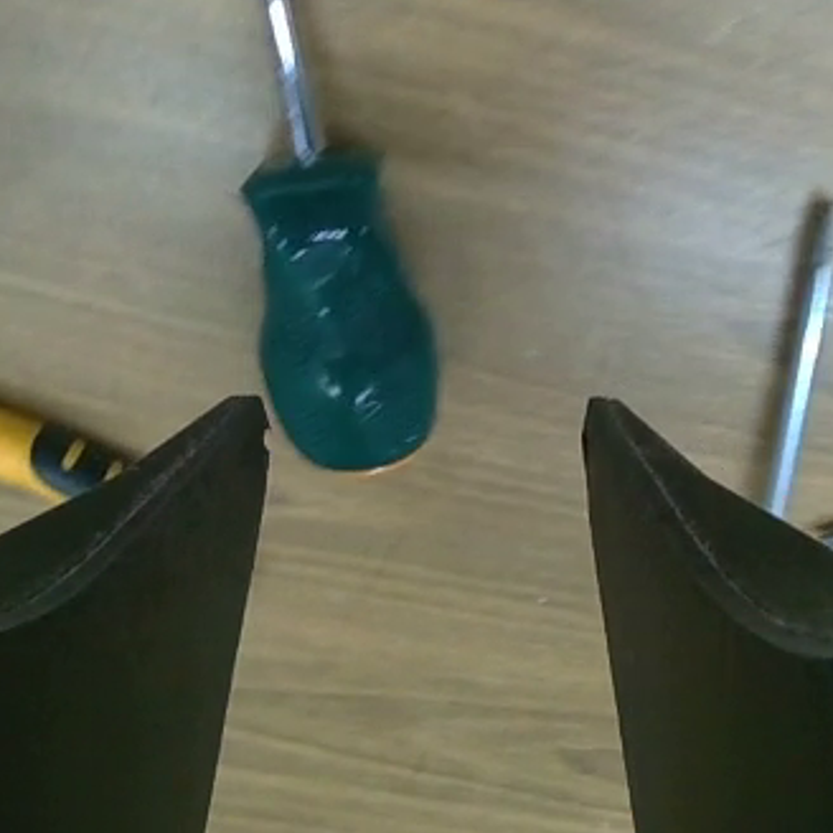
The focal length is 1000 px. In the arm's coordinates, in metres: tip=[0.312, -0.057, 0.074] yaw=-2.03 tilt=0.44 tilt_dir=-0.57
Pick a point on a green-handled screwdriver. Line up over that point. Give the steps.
Green-handled screwdriver: pixel (346, 336)
Spot straight below the gripper: (419, 330)
Gap right in the picture: about -0.013 m
Gap up in the picture: about 0.001 m
Picture right, in the arm's axes = (cos(yaw), sin(yaw)) = (cos(-2.03), sin(-2.03)) = (-0.443, -0.896)
Picture up, in the arm's axes = (-sin(yaw), cos(yaw)) = (0.896, -0.443)
Move = gap right * picture right + gap up * picture up = -0.013 * (-0.443, -0.896) + 0.001 * (0.896, -0.443) = (0.007, 0.011) m
Target = tip + move = (0.312, -0.057) + (0.007, 0.011) = (0.319, -0.046) m
Distance to move = sqrt(0.007^2 + 0.011^2) = 0.013 m
Lined up already (within 0.02 m)? 0.013 < 0.02, so yes
